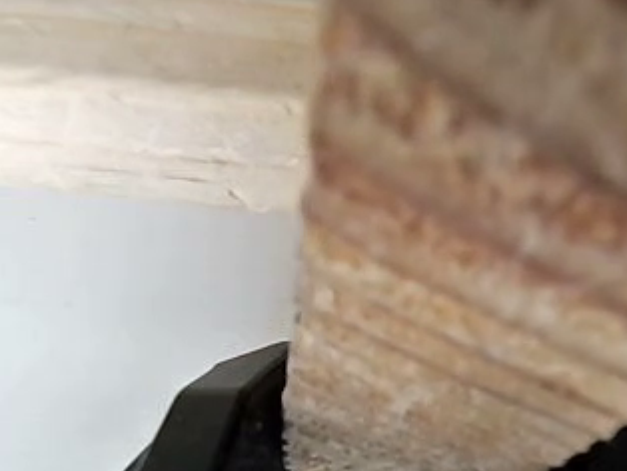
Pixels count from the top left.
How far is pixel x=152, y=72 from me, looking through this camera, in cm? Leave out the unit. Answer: 8.8
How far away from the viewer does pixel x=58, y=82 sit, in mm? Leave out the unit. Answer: 91
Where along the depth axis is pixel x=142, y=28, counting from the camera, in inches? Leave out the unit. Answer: 3.6
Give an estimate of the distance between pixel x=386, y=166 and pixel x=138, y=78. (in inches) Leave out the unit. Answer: 2.1
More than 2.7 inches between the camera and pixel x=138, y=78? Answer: Yes.
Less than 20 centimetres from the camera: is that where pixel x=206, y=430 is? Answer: Yes.
